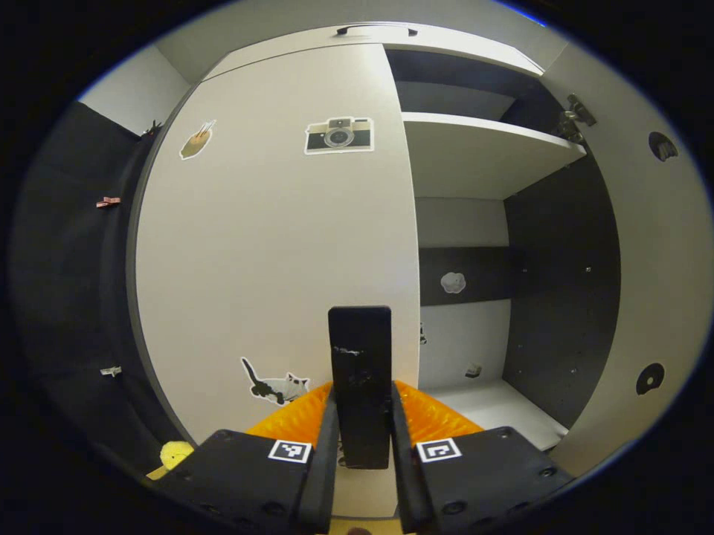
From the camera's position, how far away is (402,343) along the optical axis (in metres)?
0.141

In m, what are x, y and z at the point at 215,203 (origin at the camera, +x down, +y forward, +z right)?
(-0.057, 0.156, -0.111)

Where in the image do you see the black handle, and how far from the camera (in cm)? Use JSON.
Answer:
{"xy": [361, 386], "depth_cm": 11.1}

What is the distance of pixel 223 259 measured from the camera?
0.154 m

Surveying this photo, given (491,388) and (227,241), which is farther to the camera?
(491,388)

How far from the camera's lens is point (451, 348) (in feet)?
1.424

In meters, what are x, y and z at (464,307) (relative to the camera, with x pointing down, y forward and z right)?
(0.090, 0.436, 0.215)

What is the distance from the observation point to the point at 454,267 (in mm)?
437

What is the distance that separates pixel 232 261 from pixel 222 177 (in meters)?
0.080

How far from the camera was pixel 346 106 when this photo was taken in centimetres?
15.2

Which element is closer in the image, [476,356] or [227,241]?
[227,241]

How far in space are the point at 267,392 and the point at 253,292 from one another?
0.090 m

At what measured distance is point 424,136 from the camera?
21.6 centimetres

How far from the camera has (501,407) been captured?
12.16 inches

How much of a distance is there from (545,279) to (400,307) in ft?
1.055

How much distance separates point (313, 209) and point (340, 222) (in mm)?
21

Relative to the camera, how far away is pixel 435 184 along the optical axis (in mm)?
368

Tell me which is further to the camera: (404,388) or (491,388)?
(491,388)
